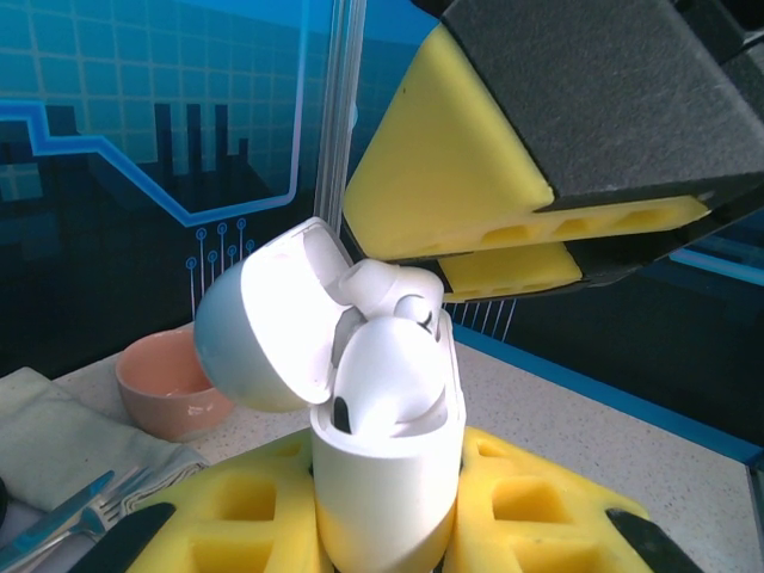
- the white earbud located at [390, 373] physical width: 0.6 inches.
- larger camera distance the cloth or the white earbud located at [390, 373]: The cloth.
